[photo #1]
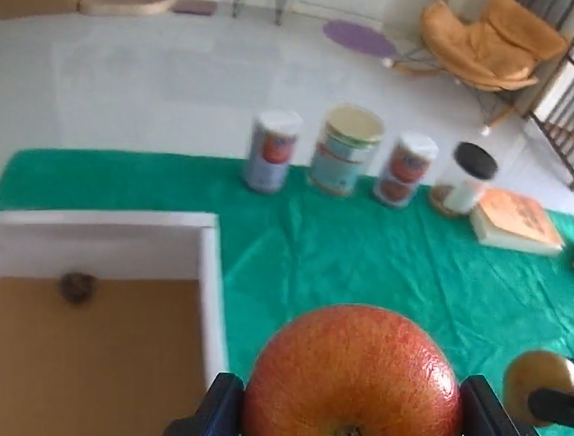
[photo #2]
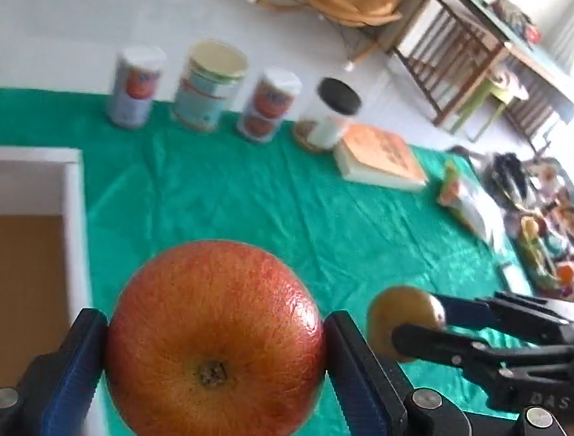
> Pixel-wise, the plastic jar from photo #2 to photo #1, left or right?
Right
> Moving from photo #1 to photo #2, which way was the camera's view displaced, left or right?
Right
